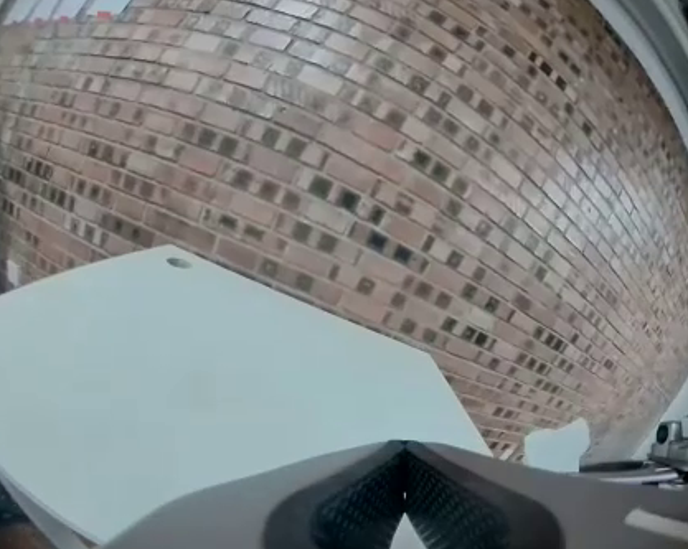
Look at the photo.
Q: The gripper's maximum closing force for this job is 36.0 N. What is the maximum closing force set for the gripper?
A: The maximum closing force is 36.0 N.
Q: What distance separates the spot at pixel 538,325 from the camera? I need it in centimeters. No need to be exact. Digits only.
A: 69
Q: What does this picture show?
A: A gripper points over a plain white tabletop in front of a brick wall, seen through a wide-angle lens.
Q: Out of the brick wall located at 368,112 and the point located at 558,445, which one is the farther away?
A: brick wall
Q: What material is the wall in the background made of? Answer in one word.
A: Brick
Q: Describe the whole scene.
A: A brick wall with many dark square marks fills most of the view and looks curved by the wide-angle lens. A bare white tabletop with a small round hole near its far corner takes up the lower left. The gripper's dark, textured fingers are at the bottom, and some equipment is partly visible at the right edge.
